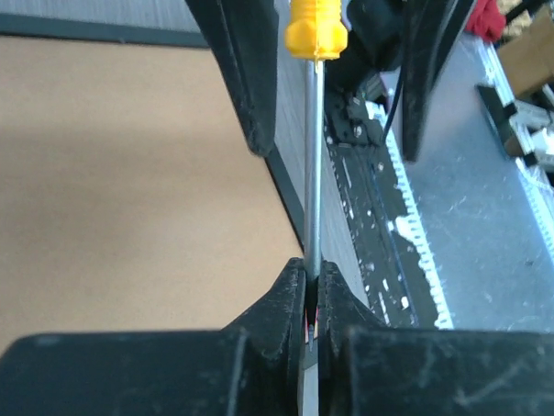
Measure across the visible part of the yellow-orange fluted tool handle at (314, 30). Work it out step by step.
True span ~ 1.6 cm
Opposite edges: (285, 30), (347, 30)
Apparent span = 347 - 285 = 62 px
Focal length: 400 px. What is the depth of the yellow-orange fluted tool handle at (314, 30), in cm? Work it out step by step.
Depth = focal length * true span / apparent span = 400 * 1.6 / 62 = 10.3 cm
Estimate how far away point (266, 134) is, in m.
0.158
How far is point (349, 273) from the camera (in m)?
0.435
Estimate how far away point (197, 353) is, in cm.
3.3
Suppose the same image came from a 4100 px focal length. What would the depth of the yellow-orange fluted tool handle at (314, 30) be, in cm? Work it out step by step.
Depth = focal length * true span / apparent span = 4100 * 1.6 / 62 = 105.8 cm
